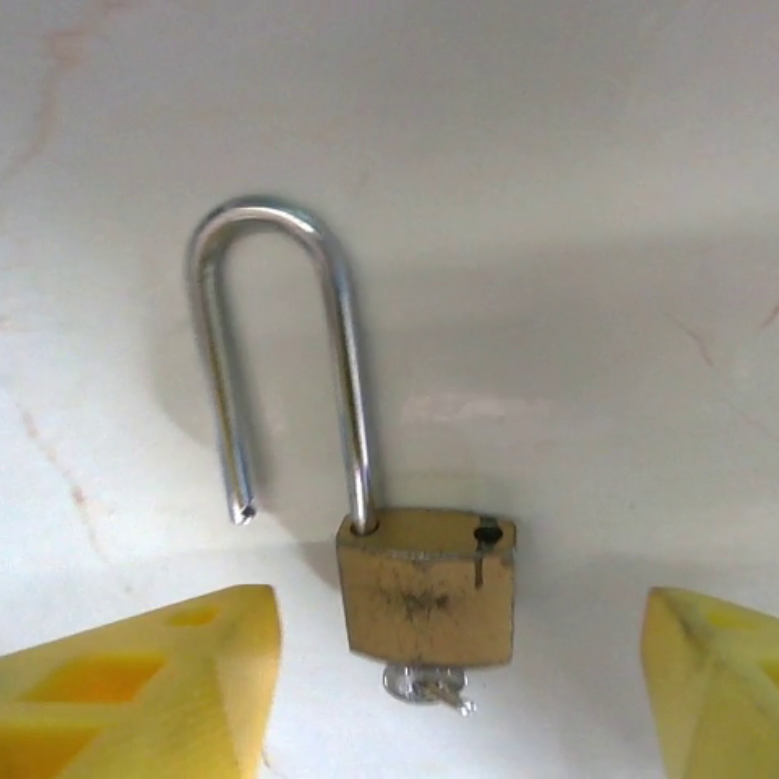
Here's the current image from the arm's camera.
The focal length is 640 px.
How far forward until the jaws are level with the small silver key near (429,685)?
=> 1.4 cm
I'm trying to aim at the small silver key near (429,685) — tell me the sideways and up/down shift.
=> left 0.6 cm and down 3.2 cm
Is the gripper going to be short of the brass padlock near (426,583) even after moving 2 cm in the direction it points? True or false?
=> false
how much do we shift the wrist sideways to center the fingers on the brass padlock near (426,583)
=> left 0.6 cm
